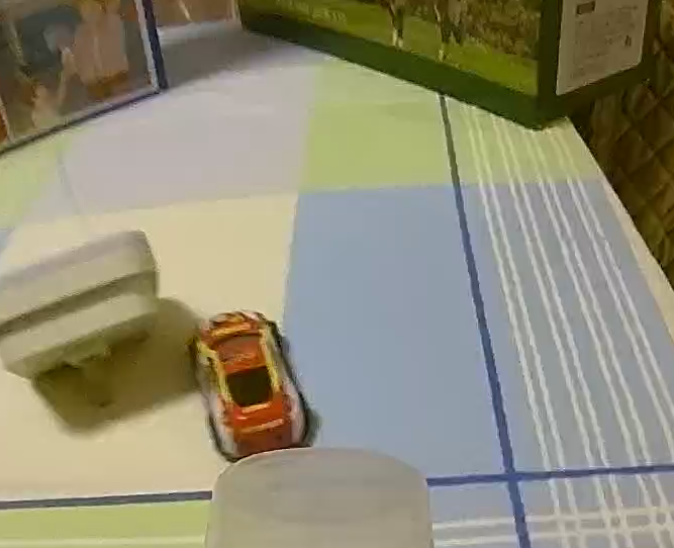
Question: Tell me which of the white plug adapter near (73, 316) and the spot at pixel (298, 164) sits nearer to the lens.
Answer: white plug adapter near (73, 316)

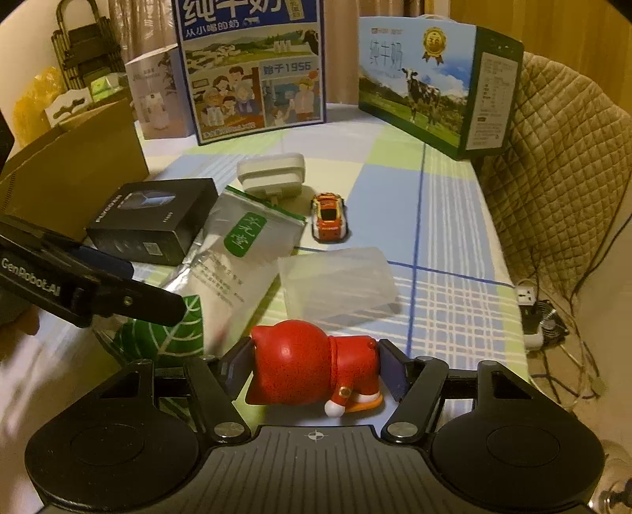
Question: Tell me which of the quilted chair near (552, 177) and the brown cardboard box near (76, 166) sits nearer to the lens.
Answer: brown cardboard box

